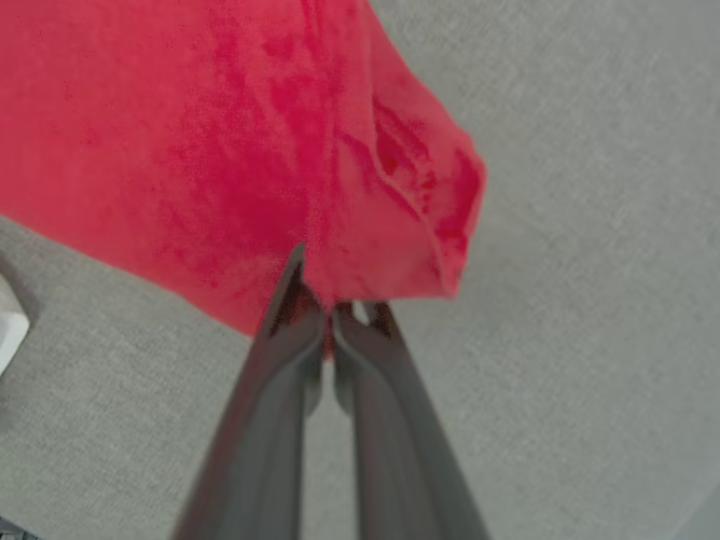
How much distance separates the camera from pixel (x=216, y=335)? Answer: 21.9 cm
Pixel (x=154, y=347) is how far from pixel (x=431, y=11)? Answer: 17.8 cm
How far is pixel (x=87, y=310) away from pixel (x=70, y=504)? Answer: 9.3 cm
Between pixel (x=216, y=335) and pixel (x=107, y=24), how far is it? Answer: 12.6 cm
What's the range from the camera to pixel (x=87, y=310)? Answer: 20.6 cm
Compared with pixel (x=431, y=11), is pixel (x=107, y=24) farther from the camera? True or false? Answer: false
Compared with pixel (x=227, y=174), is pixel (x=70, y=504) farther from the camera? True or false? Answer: true
